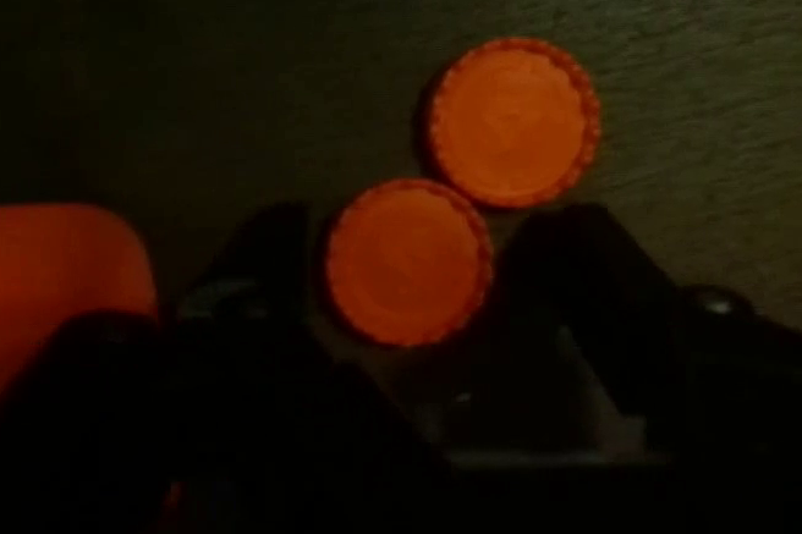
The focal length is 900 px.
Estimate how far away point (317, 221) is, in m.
0.171
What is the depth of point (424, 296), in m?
0.165
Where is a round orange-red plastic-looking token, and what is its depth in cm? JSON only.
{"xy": [407, 263], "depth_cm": 16.5}
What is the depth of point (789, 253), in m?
0.175
